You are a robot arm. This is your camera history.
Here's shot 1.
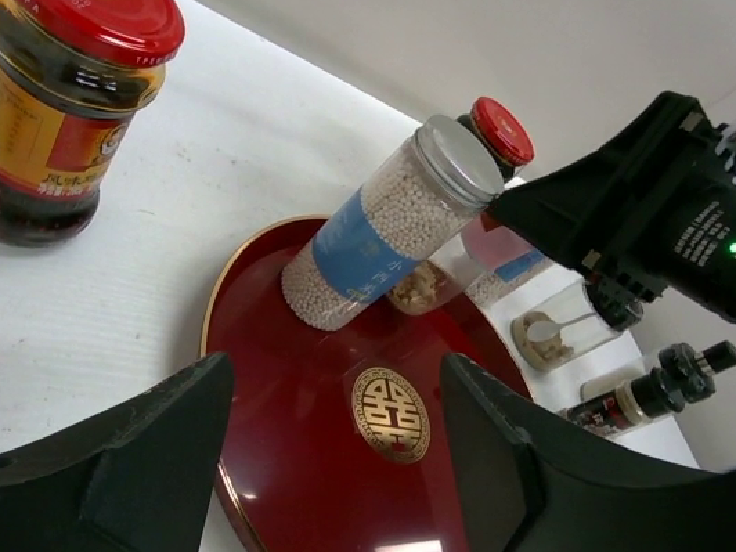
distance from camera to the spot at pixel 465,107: 74.1 cm.
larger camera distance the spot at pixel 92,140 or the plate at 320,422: The plate at 320,422.
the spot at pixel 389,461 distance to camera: 34.4 cm.
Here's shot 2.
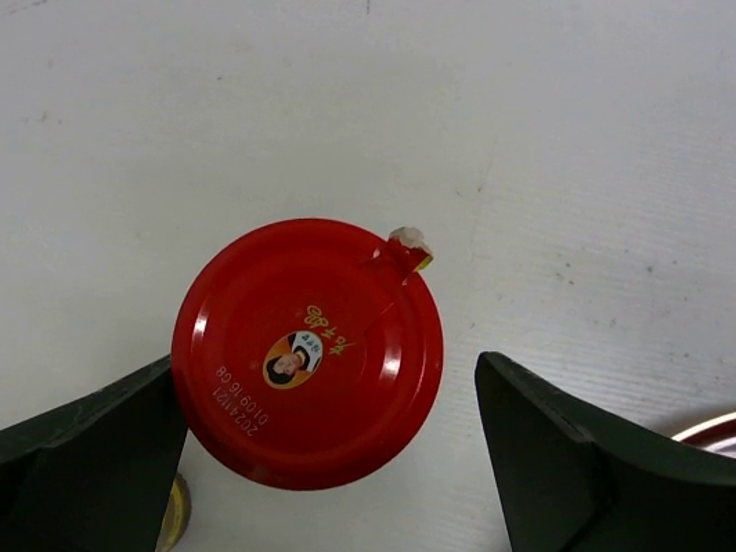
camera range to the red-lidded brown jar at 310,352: 12.6 cm.
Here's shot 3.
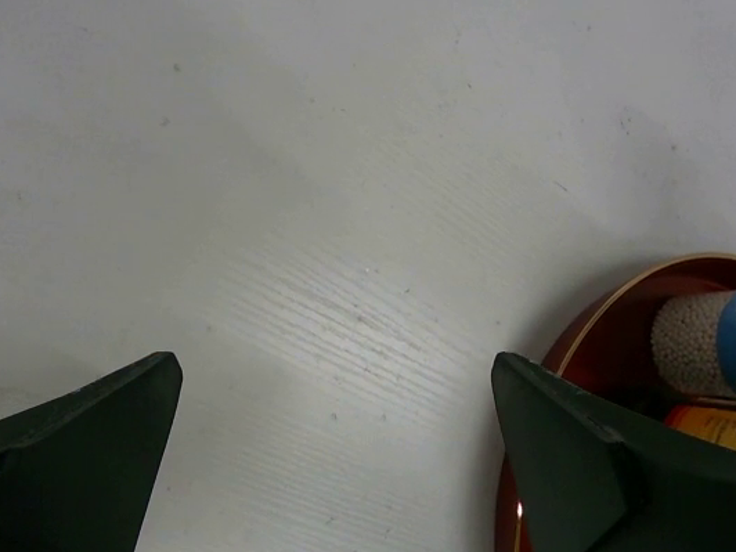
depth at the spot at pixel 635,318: 31.5 cm.
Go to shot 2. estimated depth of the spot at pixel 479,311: 26.5 cm.
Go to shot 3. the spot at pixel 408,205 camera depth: 26.6 cm.
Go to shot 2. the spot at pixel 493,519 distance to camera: 23.7 cm.
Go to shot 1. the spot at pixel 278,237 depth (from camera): 37.1 cm.
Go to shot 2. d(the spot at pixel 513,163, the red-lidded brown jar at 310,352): 20.0 cm.
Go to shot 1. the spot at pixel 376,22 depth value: 60.8 cm.
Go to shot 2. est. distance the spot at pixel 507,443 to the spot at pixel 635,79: 25.5 cm.
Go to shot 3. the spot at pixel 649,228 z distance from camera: 33.2 cm.
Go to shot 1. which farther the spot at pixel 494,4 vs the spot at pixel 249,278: The spot at pixel 494,4.
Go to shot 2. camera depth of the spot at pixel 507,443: 12.1 cm.
